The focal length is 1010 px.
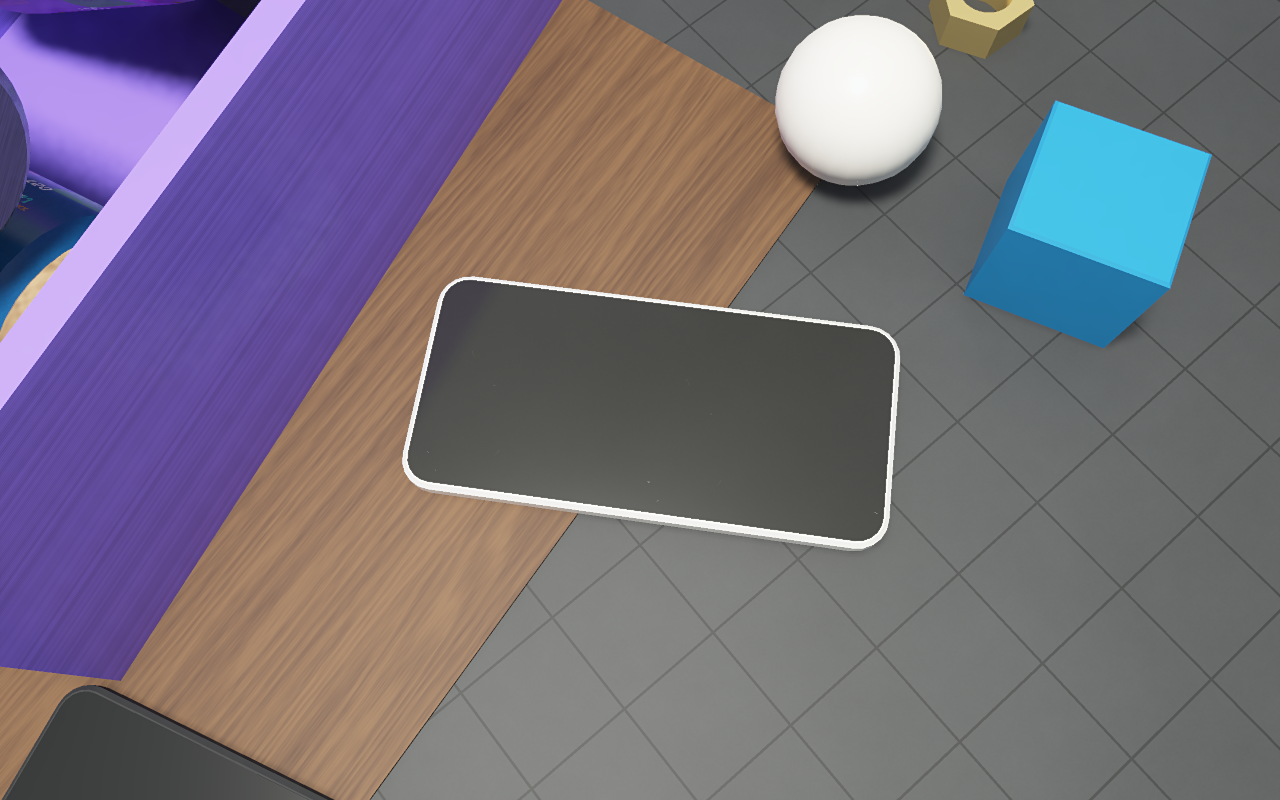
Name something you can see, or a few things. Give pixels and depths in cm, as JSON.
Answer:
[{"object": "ball", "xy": [858, 100], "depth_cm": 32.5}]

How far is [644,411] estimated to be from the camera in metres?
0.338

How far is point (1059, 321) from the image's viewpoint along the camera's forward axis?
34.8 centimetres

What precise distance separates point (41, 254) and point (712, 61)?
24.3cm

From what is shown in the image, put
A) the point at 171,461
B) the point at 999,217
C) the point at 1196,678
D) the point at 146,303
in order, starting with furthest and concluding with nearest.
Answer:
the point at 999,217 > the point at 1196,678 > the point at 171,461 > the point at 146,303

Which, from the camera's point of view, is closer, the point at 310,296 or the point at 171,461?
the point at 171,461

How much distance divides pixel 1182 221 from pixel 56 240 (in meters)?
0.335

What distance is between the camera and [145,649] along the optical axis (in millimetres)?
324

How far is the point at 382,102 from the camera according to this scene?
31.3 cm

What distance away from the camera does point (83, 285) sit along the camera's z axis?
0.233 metres

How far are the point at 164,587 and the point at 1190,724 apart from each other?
1.062 ft

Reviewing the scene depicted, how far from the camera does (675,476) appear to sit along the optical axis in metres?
0.331

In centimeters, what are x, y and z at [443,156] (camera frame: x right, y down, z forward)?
(-7.2, -8.9, 36.8)

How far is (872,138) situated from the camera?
330 millimetres

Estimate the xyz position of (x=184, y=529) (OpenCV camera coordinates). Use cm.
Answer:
(-14.3, 4.1, 31.7)

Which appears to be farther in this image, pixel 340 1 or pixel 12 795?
pixel 12 795

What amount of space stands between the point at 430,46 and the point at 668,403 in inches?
5.47

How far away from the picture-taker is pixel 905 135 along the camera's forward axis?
0.332 metres
